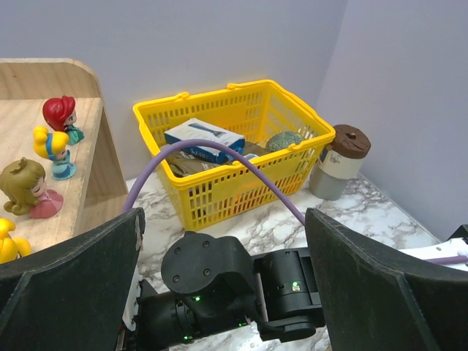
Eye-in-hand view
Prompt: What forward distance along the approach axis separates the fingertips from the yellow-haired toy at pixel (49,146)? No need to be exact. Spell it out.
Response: Twelve centimetres.

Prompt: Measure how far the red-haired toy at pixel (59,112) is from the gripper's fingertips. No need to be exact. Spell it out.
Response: Twenty-seven centimetres.

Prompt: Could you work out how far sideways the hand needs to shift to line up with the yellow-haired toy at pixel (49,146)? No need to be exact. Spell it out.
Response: Left by seventeen centimetres.

